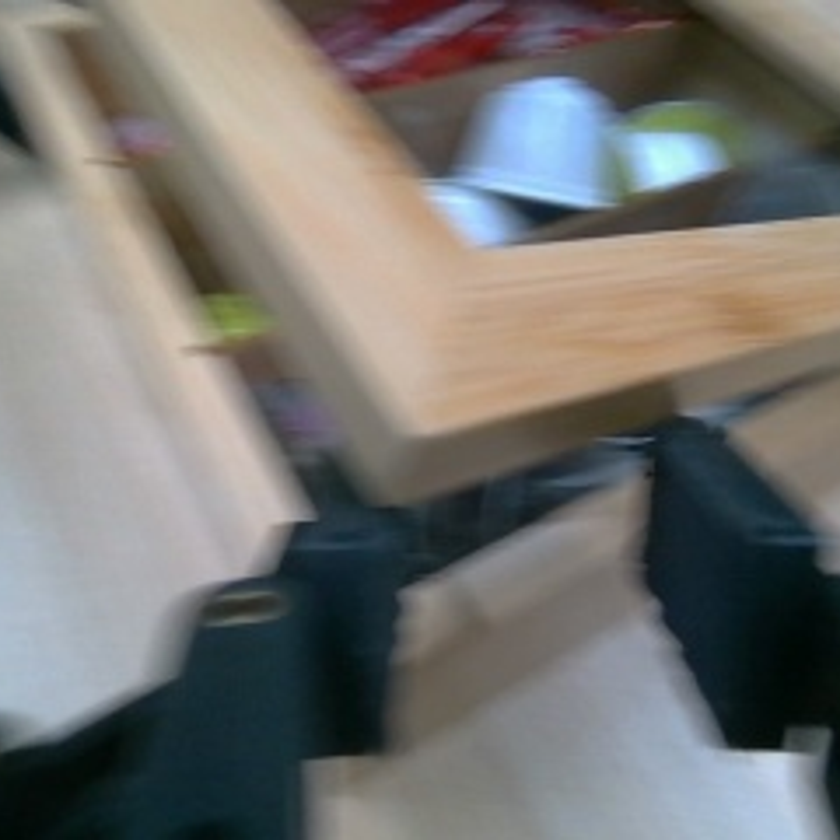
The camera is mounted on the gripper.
From this photo, how wide is the cup at column 537, row 159? Reply in plain English.
Answer: Width-wise, the cup at column 537, row 159 comes in at 44 millimetres.
What's the depth of the cup at column 537, row 159 in this frame? Reply in plain English.
Answer: The estimated depth of the cup at column 537, row 159 from the camera is 220 millimetres.
